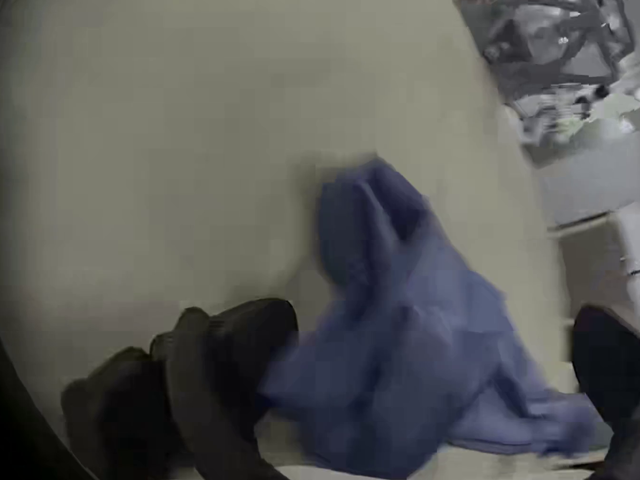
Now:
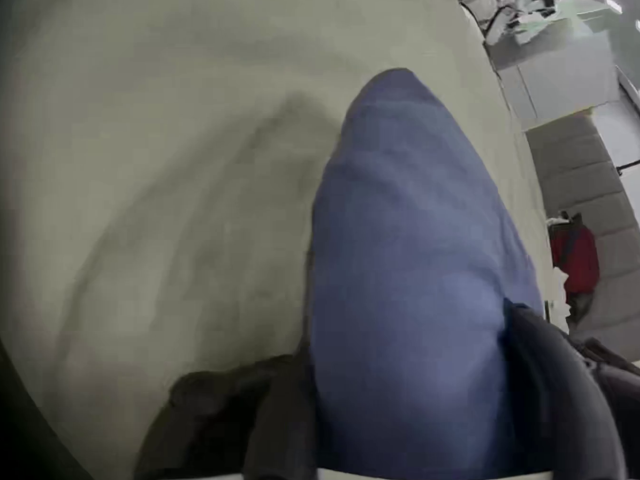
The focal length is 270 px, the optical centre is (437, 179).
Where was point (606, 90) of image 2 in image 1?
[636, 187]
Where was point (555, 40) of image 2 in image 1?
[591, 139]
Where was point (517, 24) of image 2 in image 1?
[557, 125]
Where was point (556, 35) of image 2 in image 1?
[592, 135]
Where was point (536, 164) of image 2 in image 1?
[569, 269]
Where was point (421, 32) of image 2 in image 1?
[514, 190]
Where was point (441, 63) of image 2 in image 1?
[523, 213]
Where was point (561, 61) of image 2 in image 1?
[595, 161]
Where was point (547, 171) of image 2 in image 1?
[578, 276]
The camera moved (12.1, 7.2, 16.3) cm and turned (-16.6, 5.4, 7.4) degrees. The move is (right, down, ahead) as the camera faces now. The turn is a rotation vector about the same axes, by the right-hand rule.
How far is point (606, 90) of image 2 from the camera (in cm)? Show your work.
In image 1: (636, 187)
Lens distortion: too large to triangulate
Depth: about 295.8 cm
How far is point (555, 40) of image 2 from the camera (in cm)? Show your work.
In image 1: (591, 139)
Lens distortion: too large to triangulate
Depth: about 287.8 cm
